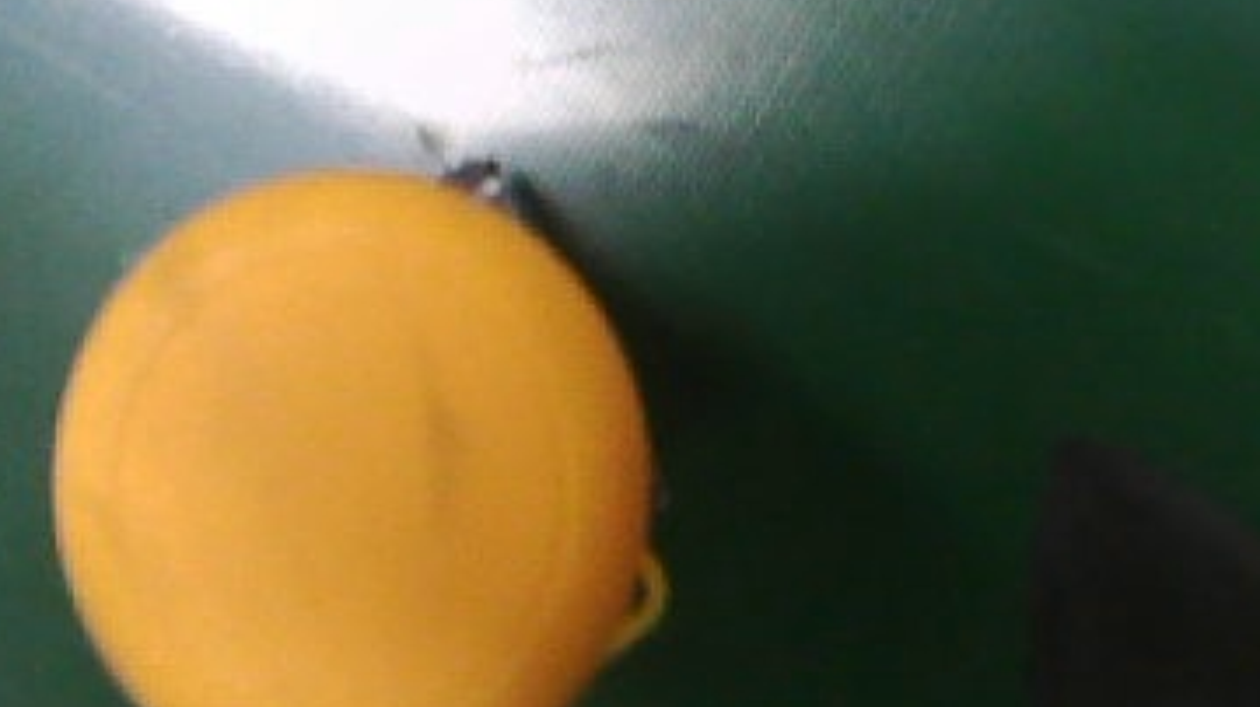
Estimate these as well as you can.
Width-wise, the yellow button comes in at 40 mm.
